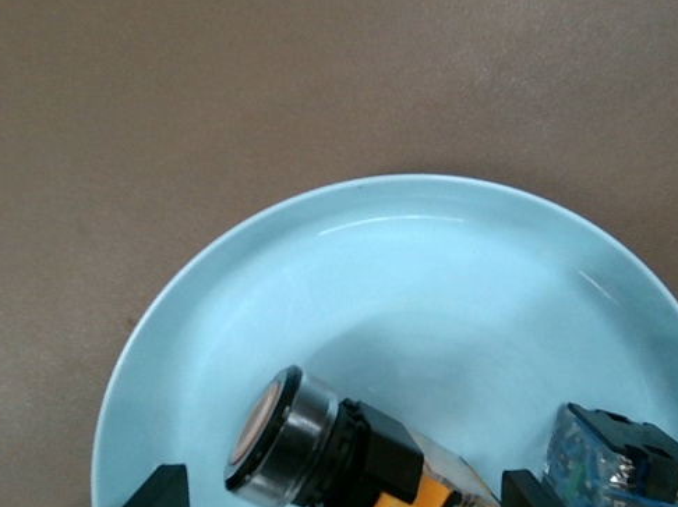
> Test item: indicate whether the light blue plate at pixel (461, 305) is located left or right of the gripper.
right
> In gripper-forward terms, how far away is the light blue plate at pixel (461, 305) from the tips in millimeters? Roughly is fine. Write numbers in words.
seven millimetres
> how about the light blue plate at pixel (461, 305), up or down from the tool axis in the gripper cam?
up
